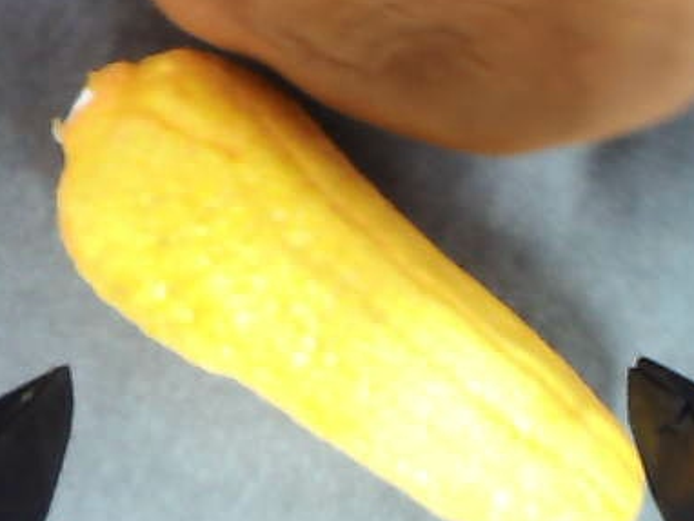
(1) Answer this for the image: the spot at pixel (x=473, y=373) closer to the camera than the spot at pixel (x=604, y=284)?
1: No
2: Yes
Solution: 2
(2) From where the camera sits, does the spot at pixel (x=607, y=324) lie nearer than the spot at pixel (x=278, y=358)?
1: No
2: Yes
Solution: 1
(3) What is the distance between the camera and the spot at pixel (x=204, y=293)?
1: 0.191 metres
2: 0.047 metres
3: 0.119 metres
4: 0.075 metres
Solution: 3
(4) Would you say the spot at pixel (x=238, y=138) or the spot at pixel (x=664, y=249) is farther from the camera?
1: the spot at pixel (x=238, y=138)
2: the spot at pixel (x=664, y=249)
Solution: 2
